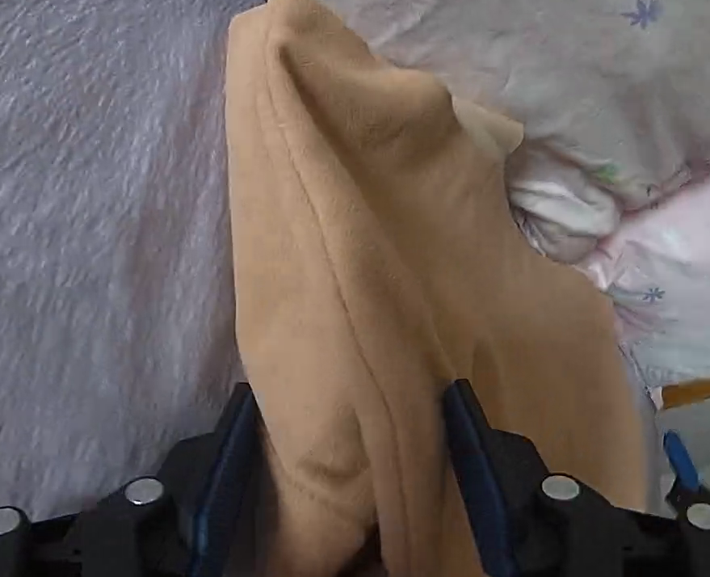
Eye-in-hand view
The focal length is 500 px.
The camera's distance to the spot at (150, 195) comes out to 4.3 inches.
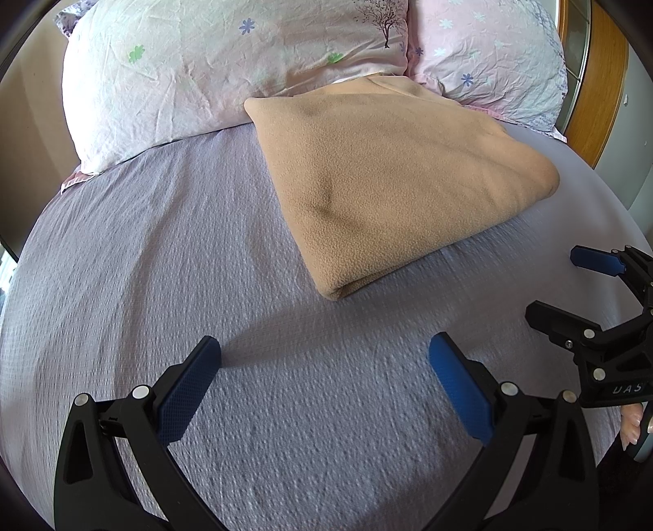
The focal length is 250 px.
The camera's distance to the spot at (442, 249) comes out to 5.5 inches.
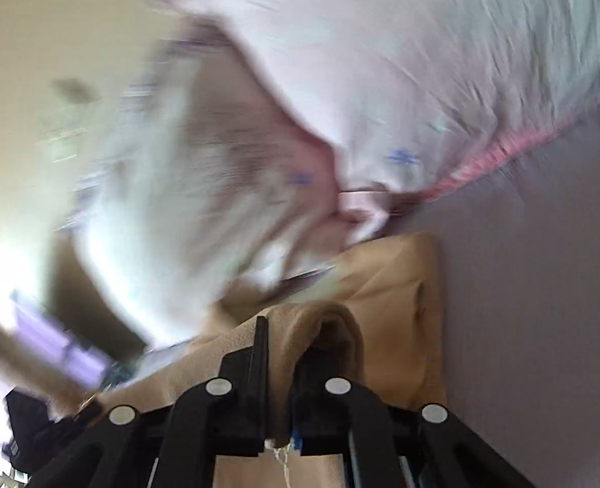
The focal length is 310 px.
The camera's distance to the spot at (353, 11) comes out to 7.6 inches.
